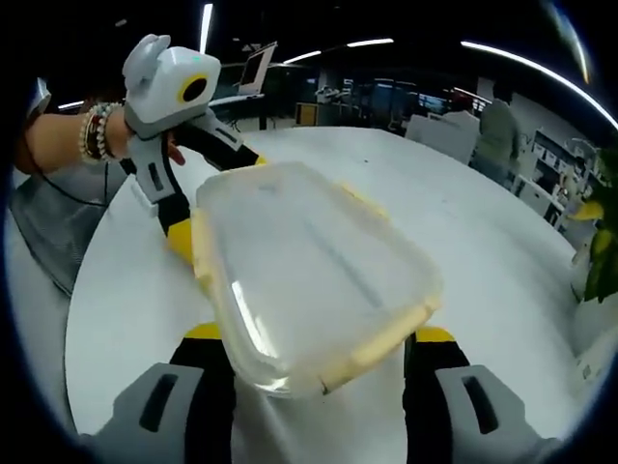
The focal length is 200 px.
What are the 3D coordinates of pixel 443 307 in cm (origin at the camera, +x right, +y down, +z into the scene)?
(11.8, 6.8, 15.5)

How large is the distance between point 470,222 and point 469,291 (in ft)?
0.58

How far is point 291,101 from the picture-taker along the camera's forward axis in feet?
15.54

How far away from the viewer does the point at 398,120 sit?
4090mm

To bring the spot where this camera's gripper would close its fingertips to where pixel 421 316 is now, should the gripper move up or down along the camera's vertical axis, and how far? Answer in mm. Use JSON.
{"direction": "up", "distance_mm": 20}

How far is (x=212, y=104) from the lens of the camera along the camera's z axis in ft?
1.87

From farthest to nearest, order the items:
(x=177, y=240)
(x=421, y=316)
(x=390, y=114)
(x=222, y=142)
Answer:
(x=390, y=114)
(x=222, y=142)
(x=177, y=240)
(x=421, y=316)

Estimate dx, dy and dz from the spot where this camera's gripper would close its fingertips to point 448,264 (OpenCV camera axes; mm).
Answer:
(142, -21, 73)

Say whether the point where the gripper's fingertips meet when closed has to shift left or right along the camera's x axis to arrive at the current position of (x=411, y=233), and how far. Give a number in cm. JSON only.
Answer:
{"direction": "right", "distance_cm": 11.0}

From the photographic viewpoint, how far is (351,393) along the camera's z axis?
0.331ft

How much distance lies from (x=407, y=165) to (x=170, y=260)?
0.54m

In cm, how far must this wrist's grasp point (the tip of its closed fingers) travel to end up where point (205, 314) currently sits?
10.1

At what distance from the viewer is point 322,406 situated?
0.307 ft

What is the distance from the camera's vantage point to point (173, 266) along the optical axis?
0.555 feet

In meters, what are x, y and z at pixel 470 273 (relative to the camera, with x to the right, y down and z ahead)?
(0.183, 0.045, 0.190)

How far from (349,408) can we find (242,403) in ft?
0.22

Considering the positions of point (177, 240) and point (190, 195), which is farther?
point (190, 195)

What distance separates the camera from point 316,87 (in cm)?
470.0

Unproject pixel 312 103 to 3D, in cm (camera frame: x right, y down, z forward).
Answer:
(-11.8, -344.1, 459.1)

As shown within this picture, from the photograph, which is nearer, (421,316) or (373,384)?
(421,316)

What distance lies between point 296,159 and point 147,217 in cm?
32.3

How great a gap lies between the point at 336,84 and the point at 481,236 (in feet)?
19.77

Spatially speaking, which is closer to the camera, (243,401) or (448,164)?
(243,401)

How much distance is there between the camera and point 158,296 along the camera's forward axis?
0.14m

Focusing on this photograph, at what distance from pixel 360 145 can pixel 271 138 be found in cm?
28.9

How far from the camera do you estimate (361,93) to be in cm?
431.4

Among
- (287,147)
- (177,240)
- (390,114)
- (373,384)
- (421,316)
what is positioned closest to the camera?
(421,316)
